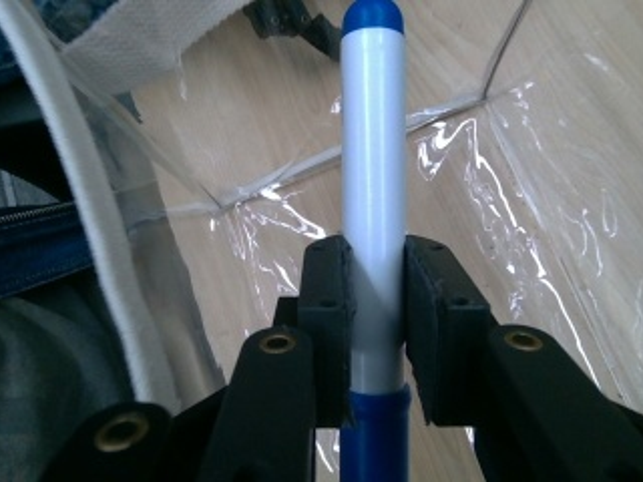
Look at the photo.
Q: I need to know if point (x=609, y=75) is closer than 20 centimeters to the camera. True or false?
A: false
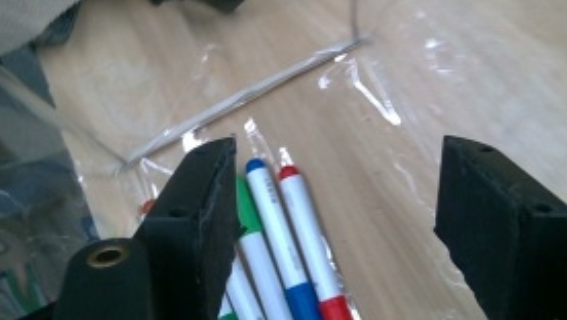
Q: I need to know if point (x=259, y=146) is closer than 20 centimeters to the camera. True or false?
A: false
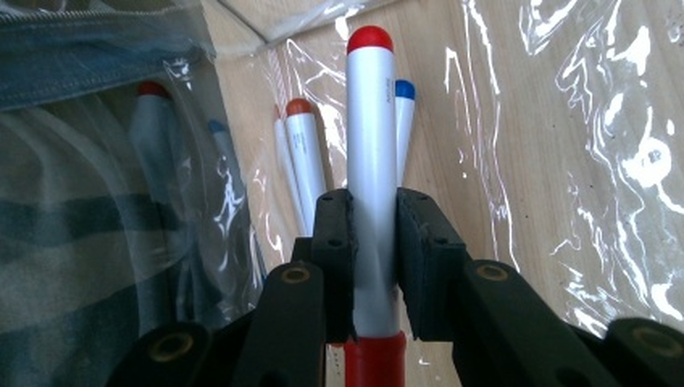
Q: I need to know if point (x=434, y=165) is closer than 10 centimeters to the camera. True or false?
A: false
